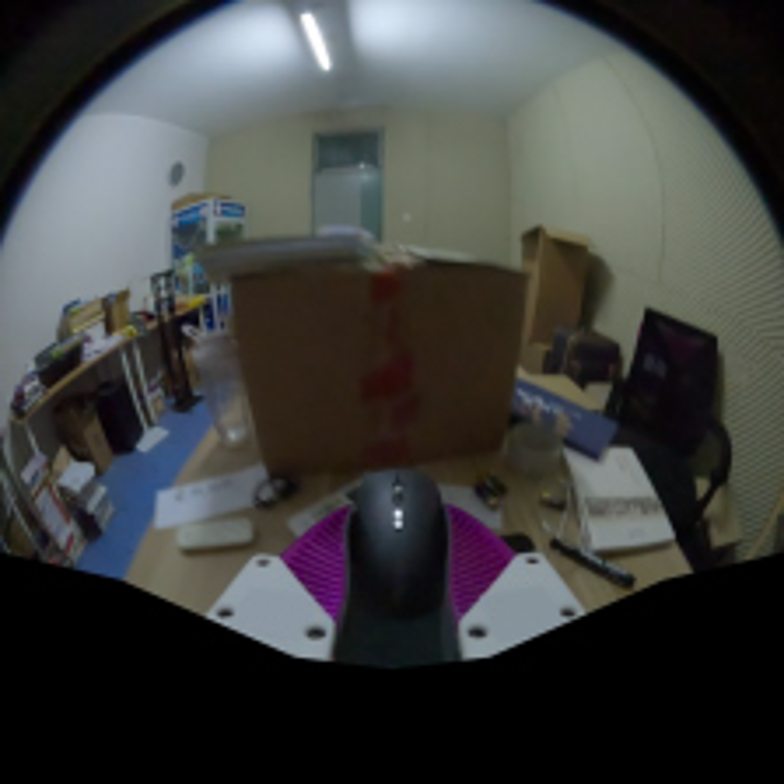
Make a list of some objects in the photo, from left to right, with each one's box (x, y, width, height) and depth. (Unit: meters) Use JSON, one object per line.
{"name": "white paper sheet", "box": [154, 466, 112, 62], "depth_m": 0.393}
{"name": "clear plastic bottle", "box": [189, 332, 63, 116], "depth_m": 0.448}
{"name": "brown cardboard box", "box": [231, 248, 291, 224], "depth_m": 0.393}
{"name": "clear plastic cup", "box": [508, 424, 56, 52], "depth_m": 0.499}
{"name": "blue book", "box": [511, 378, 105, 80], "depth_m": 0.521}
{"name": "brown cardboard box", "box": [522, 228, 66, 115], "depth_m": 1.711}
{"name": "brown cardboard box", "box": [522, 343, 28, 31], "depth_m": 1.994}
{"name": "black marker pen", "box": [550, 539, 87, 49], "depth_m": 0.244}
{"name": "white book", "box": [564, 448, 112, 105], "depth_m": 0.356}

